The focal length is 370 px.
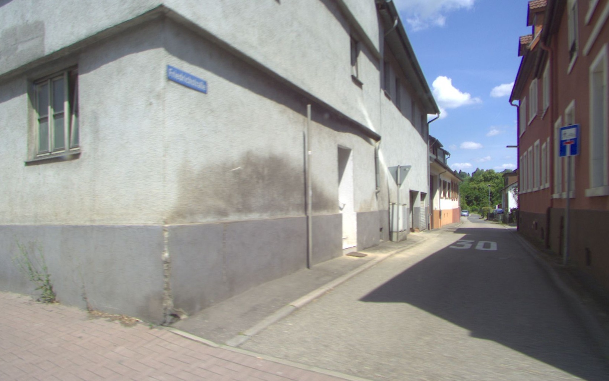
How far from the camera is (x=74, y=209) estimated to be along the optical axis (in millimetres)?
4783

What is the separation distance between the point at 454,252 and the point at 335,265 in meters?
5.01

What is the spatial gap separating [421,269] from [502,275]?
1436 millimetres

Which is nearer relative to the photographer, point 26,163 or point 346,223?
point 26,163

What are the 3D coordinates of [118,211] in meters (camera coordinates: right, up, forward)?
(-2.26, -0.25, 4.35)

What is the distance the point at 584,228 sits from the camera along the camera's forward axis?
740 centimetres

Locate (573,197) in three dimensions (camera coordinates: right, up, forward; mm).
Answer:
(5991, -169, 8350)

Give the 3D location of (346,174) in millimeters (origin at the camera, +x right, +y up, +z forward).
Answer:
(1099, 394, 9666)

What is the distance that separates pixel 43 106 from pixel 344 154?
6542 mm

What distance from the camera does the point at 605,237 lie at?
586 cm

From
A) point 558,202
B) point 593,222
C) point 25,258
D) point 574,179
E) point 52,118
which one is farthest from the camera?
point 558,202

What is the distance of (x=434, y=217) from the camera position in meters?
27.8

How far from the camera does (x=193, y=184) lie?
436 cm

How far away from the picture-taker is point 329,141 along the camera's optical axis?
8.24 m

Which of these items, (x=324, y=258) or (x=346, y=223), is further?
(x=346, y=223)

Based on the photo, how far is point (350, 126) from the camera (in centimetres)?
951

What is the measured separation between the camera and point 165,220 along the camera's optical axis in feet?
12.9

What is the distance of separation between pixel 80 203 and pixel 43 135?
1682 mm

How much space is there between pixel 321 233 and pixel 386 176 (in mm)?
6010

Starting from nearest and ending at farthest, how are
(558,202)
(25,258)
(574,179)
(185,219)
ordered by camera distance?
(185,219) < (25,258) < (574,179) < (558,202)

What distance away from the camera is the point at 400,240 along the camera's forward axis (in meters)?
13.1

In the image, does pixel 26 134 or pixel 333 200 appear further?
pixel 333 200

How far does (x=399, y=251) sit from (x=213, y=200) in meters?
6.90
